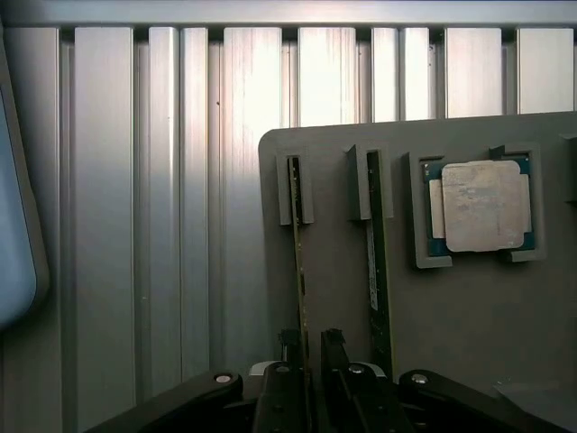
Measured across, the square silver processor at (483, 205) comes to 0.049 meters.
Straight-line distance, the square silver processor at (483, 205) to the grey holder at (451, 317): 0.060 meters.
